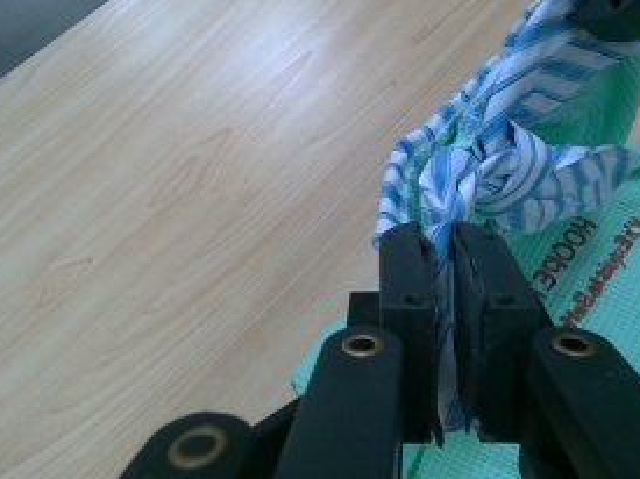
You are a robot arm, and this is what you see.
I'm trying to tell which is farther from the camera, the spot at column 527, row 124 or the spot at column 555, row 389. Reply in plain English.
Of the spot at column 527, row 124 and the spot at column 555, row 389, the one sitting further away is the spot at column 527, row 124.

I want to know how far the spot at column 527, row 124 is from the spot at column 482, row 310. Roughly is fine. Reply in plain English.
The spot at column 482, row 310 lies at a distance from the spot at column 527, row 124 of about 8 centimeters.

Quick one: depth of the spot at column 527, row 305? Roughly is fine. Reply in plain English.
From the viewpoint of this photo, the spot at column 527, row 305 is 7 centimeters away.

Say the depth of the spot at column 482, row 310. Roughly is fine. Reply in plain English.
The camera sees the spot at column 482, row 310 at a depth of 7 centimeters.

What's the z-distance of the spot at column 68, row 270 from the camera? Roughly is fine. Reply in plain English.
In camera coordinates, the spot at column 68, row 270 has a depth of 27 centimeters.

i need the depth for the spot at column 343, row 305
Roughly is fine. Reply in plain English.
From the viewpoint of this photo, the spot at column 343, row 305 is 22 centimeters away.

